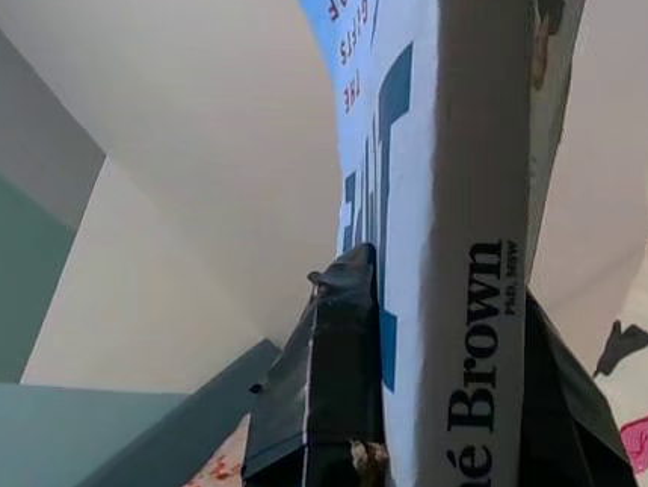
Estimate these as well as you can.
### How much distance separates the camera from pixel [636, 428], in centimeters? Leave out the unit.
47.0

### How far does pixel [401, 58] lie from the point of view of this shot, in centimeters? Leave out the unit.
6.8

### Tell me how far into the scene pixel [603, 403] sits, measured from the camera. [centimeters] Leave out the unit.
7.6

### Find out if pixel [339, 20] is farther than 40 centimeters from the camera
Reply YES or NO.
NO

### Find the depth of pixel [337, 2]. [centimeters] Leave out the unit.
15.7

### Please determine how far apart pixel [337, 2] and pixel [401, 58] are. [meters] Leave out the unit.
0.099

